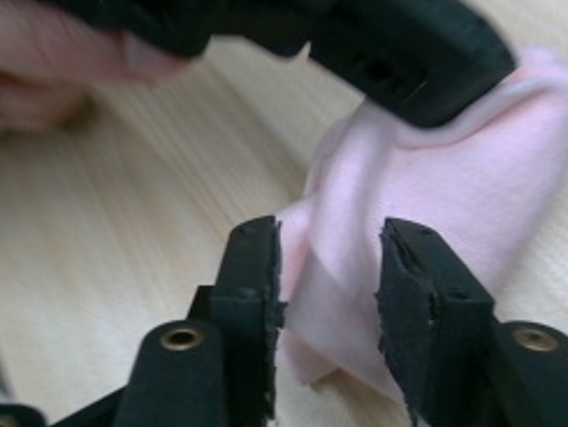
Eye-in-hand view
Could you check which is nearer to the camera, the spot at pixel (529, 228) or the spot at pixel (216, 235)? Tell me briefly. I'd say the spot at pixel (529, 228).
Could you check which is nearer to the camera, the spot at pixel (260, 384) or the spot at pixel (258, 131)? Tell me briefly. I'd say the spot at pixel (260, 384).
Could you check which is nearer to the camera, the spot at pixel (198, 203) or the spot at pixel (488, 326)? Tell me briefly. I'd say the spot at pixel (488, 326).
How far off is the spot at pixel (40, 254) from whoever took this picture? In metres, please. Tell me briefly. About 0.163 m from the camera.
